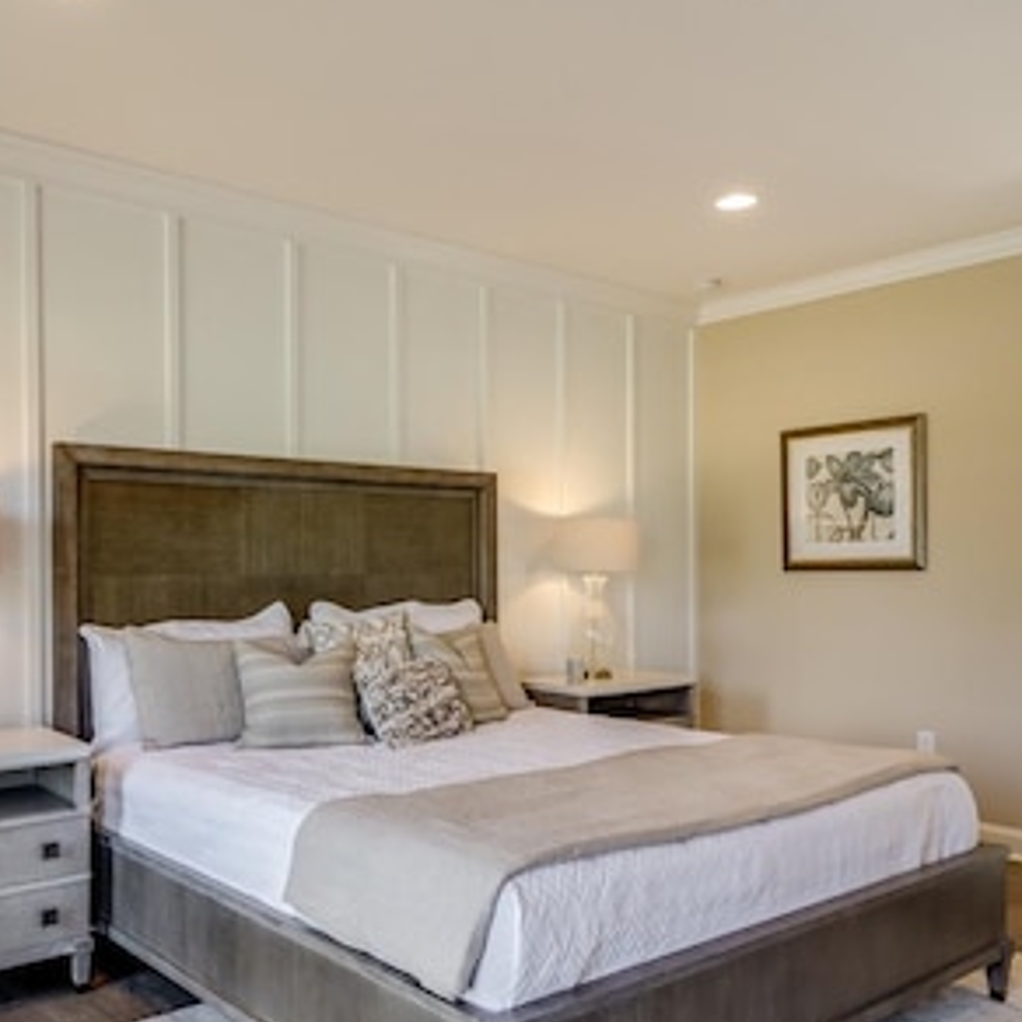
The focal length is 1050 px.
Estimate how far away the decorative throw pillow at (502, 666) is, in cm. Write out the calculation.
Edges: (483, 622), (521, 709)
True size ~ 39.9 cm
Apparent size = sqrt((521 - 483)**2 + (709 - 622)**2) = 95 px
Distance from the camera = focal length * true size / apparent size = 1050 * 39.9 / 95 = 441.0 cm
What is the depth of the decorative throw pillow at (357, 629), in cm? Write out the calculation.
Edges: (302, 627), (410, 629)
True size ~ 40.5 cm
Apparent size = sqrt((410 - 302)**2 + (629 - 627)**2) = 108 px
Distance from the camera = focal length * true size / apparent size = 1050 * 40.5 / 108 = 393.8 cm
